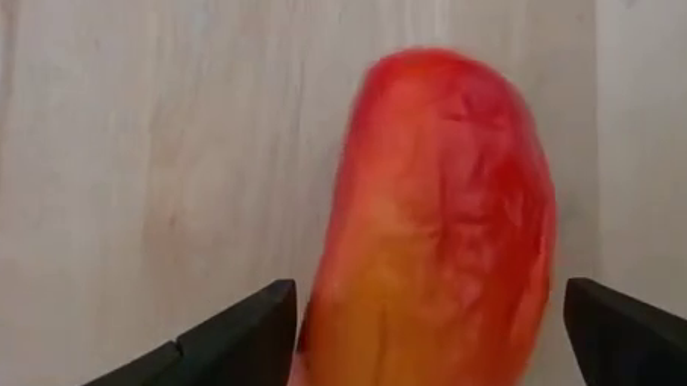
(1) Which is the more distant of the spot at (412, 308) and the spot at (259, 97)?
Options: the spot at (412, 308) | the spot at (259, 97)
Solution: the spot at (259, 97)
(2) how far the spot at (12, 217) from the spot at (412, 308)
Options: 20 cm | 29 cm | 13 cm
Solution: 13 cm
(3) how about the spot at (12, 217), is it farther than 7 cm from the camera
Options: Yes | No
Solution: Yes
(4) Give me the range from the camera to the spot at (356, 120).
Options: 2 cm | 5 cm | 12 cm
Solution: 12 cm
